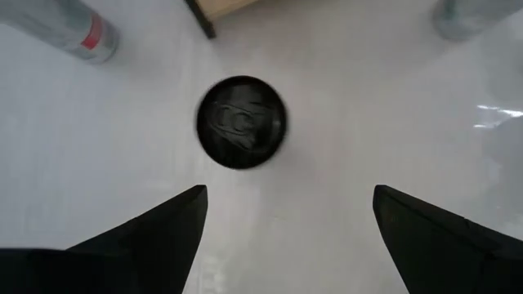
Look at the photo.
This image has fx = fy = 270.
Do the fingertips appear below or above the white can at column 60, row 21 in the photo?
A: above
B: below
B
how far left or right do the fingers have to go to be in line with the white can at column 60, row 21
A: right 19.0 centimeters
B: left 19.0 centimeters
B
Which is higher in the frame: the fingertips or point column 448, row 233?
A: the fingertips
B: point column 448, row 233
A
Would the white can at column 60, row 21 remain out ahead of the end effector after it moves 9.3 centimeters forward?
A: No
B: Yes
B
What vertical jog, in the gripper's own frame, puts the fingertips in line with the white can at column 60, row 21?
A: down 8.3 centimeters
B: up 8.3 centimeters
B
